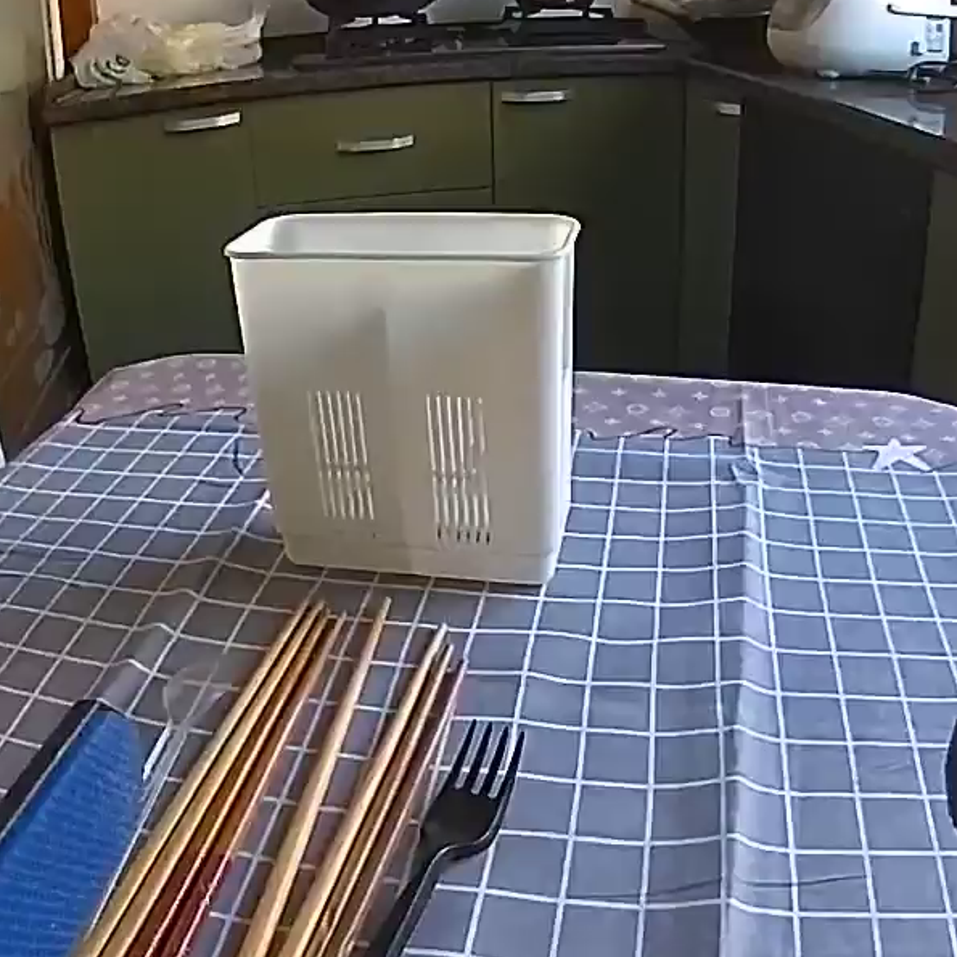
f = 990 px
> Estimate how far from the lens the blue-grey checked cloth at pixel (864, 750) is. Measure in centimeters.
Around 34.8 cm.
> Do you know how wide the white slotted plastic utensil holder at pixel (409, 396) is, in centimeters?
14.2 cm
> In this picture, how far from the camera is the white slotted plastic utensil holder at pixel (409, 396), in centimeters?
Maybe 41.0 cm.
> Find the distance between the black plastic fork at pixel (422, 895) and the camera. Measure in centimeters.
It's roughly 29.2 cm from the lens.
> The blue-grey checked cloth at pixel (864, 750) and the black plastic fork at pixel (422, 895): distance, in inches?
It comes to 6.8 in.
